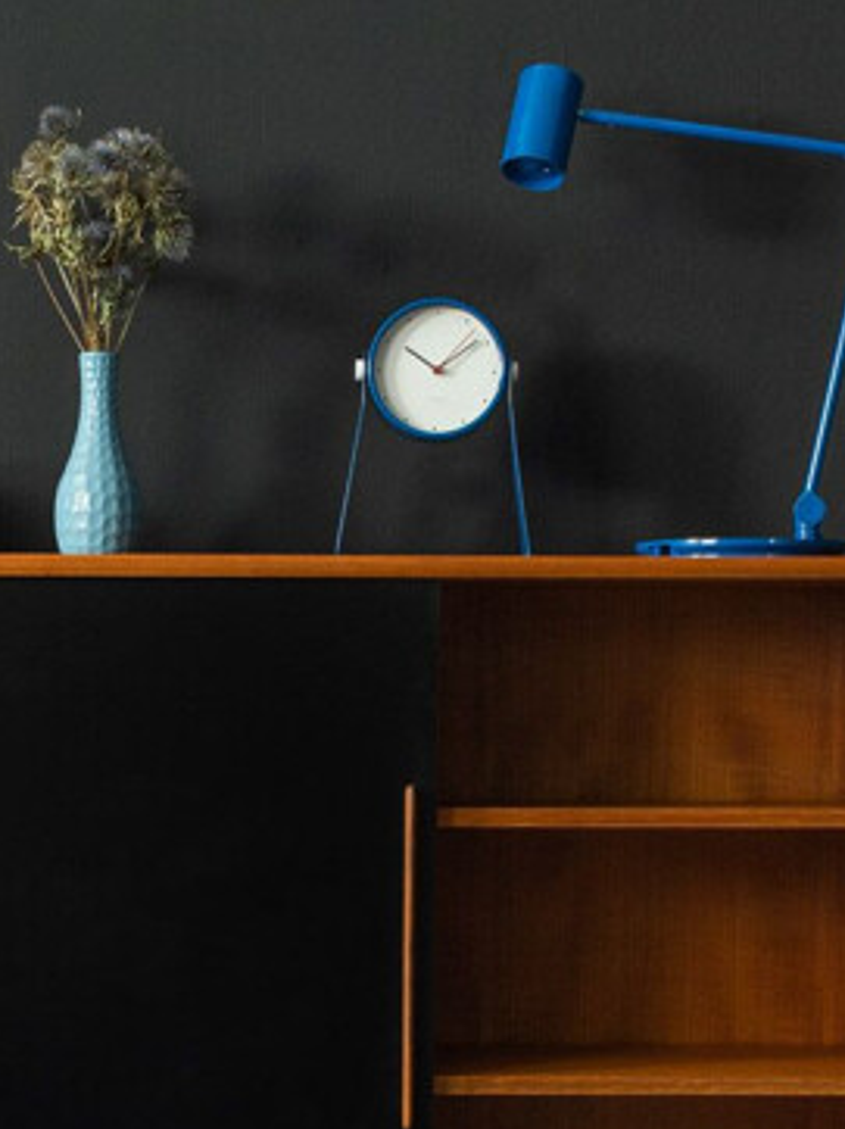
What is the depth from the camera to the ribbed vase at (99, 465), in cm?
307.0
